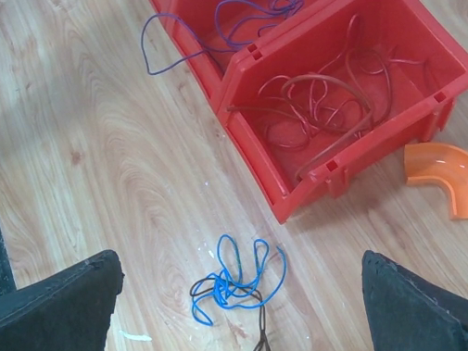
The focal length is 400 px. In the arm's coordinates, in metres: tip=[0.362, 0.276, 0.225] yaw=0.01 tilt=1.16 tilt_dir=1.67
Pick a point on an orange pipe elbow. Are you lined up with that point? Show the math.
Orange pipe elbow: at (440, 165)
Spot straight below the gripper: (298, 298)
Gap right in the picture ≈ 0.124 m
Gap up in the picture ≈ 0.104 m
Picture right, in the arm's axes = (cos(yaw), sin(yaw)) = (cos(0.01), sin(0.01)) = (1.000, 0.010)
Picture up, in the arm's axes = (-sin(yaw), cos(yaw)) = (-0.010, 1.000)
Move = gap right * picture right + gap up * picture up = 0.124 * (1.000, 0.010) + 0.104 * (-0.010, 1.000) = (0.123, 0.105) m
New position = tip + move = (0.362, 0.276) + (0.123, 0.105) = (0.485, 0.381) m
Length of the move = sqrt(0.123^2 + 0.105^2) = 0.162 m
Lined up (within 0.02 m)? 0.162 >= 0.02, so no
